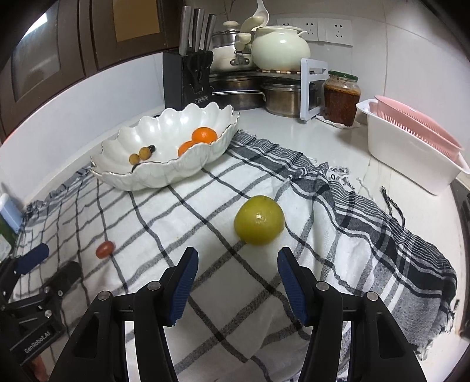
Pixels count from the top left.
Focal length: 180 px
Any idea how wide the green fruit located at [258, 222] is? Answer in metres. 0.046 metres
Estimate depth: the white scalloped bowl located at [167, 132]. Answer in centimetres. 37.5 centimetres
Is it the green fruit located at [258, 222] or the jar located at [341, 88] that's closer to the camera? The green fruit
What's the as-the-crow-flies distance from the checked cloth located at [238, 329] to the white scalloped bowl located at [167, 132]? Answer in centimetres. 40.3 centimetres
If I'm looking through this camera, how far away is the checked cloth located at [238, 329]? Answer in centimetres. 12.0 centimetres
